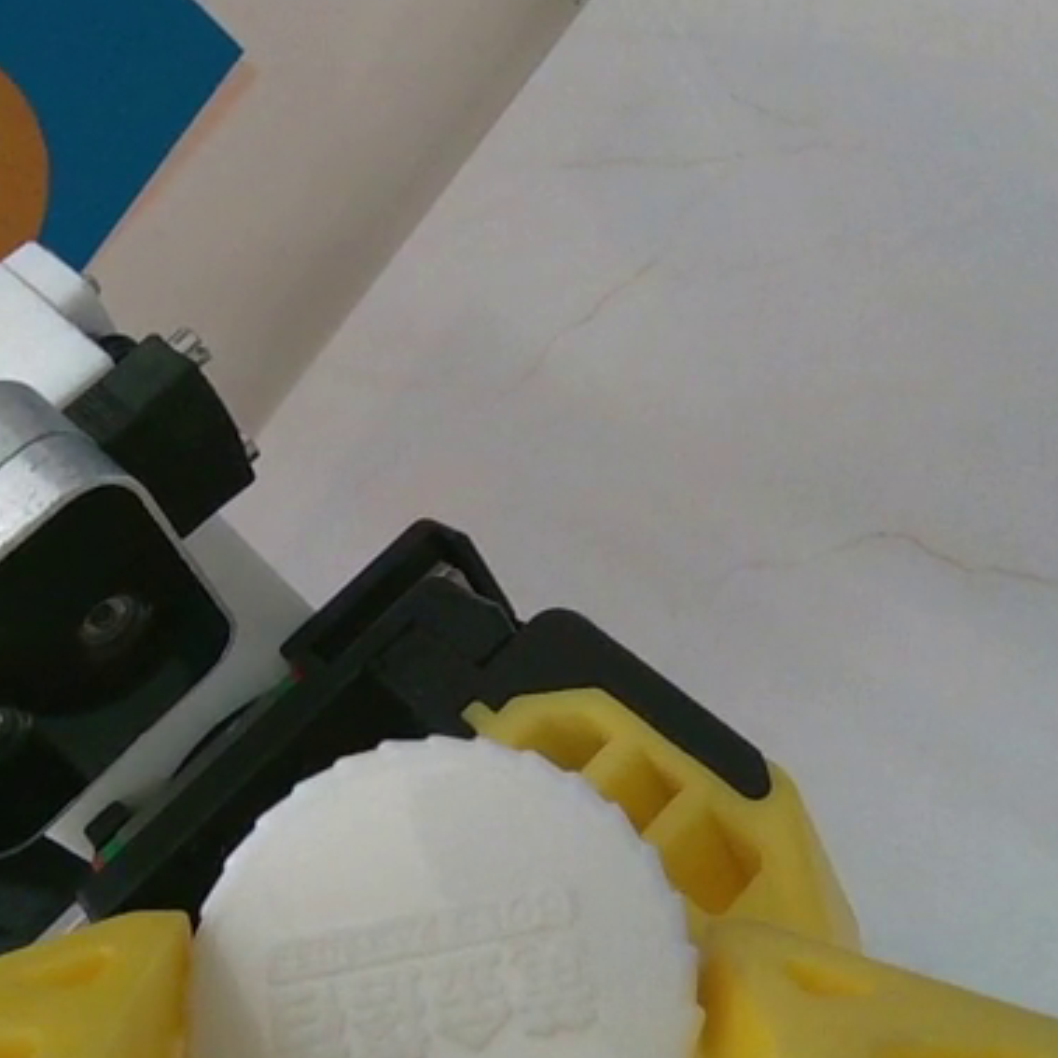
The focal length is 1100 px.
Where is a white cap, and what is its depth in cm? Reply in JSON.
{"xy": [449, 1017], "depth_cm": 8.7}
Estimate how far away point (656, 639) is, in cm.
45.6
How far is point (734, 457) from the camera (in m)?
0.472
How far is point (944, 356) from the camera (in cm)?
43.0
